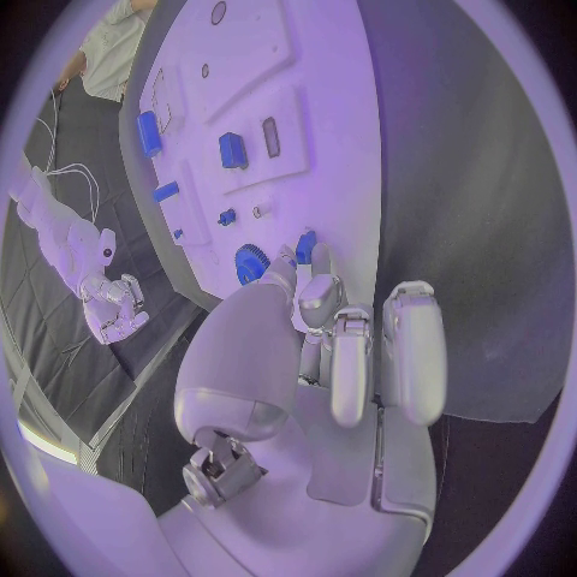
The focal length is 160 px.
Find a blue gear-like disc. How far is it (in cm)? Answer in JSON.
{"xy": [249, 261], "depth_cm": 19.3}
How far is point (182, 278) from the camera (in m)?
0.47
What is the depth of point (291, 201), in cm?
13.5
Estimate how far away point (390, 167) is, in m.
0.09
